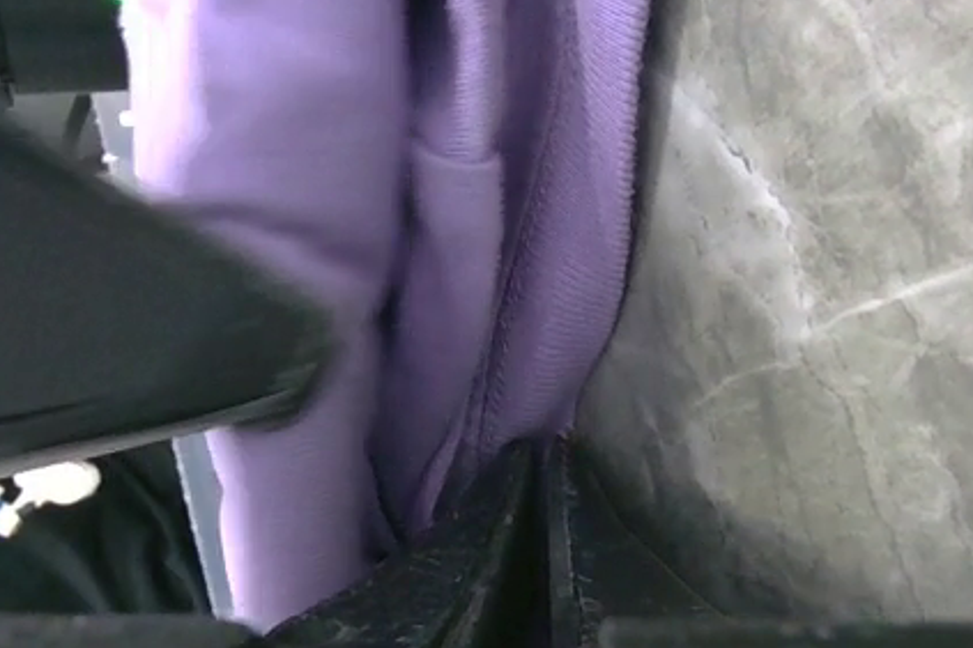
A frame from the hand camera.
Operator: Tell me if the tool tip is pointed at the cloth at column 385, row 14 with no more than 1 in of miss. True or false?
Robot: false
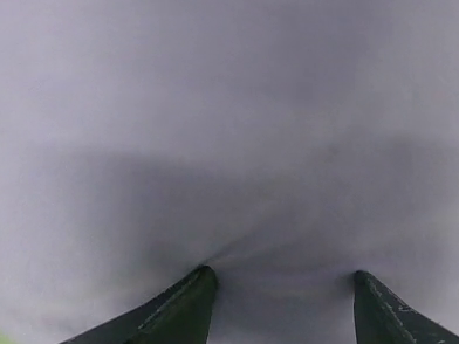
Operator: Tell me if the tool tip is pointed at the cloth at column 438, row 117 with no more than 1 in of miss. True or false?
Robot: false
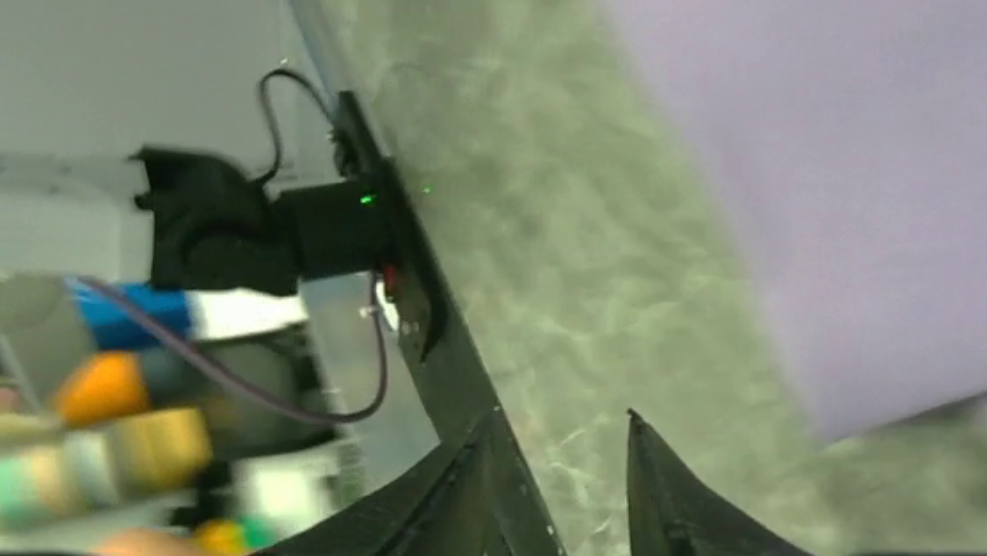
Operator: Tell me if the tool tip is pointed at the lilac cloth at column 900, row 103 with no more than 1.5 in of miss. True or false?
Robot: false
